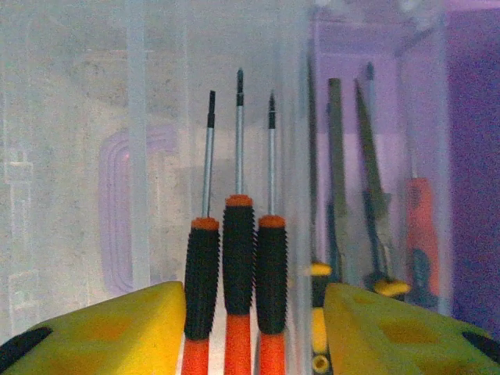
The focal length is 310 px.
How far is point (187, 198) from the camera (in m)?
0.233
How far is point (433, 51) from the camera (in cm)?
25.1
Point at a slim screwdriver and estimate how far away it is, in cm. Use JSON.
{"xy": [238, 236], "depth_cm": 11.7}
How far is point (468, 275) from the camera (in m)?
0.243
